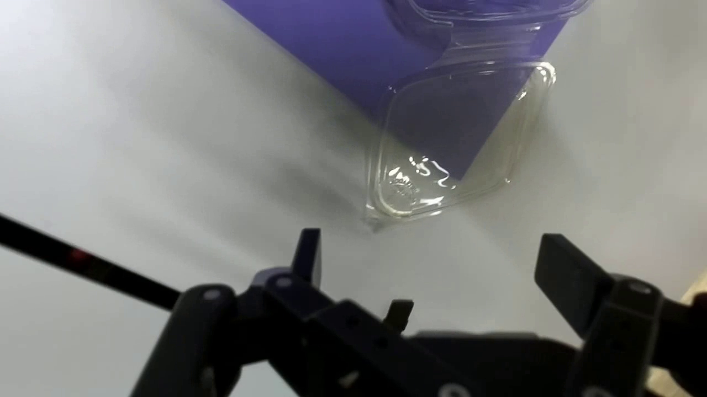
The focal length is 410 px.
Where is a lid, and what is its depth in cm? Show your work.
Position in the image: (462, 109)
Edge pixels: (461, 65), (461, 200)
Apparent size = 200 − 65 = 135 px
Physical size ≈ 12.7 cm
Distance = focal length × physical size ÷ apparent size = 410 × 12.7 ÷ 135 = 38.6 cm
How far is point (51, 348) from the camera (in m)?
0.28
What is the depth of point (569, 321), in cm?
13.7
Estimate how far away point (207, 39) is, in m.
0.26
